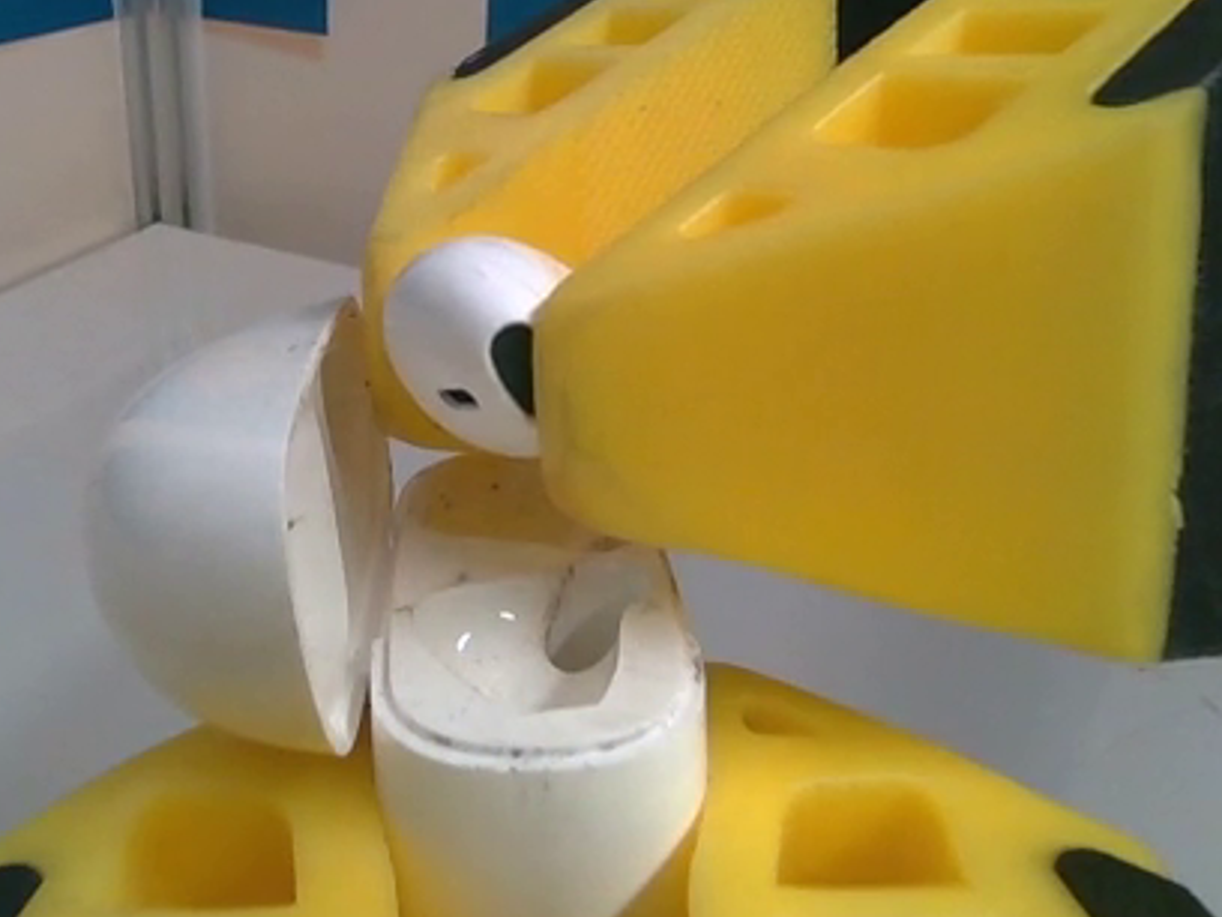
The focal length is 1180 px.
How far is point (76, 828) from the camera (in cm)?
6.7
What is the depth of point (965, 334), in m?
0.065
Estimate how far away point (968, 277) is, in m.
0.064
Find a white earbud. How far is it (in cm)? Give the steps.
Position in the image: (456, 325)
Endpoints: (452, 434), (485, 239)
Size in the image = √((485 − 452)² + (434 − 239)²) = 198 px
Real size ≈ 1.3 cm
Distance from the camera = focal length × real size / size in the image = 1180 × 1.3 / 198 = 7.7 cm
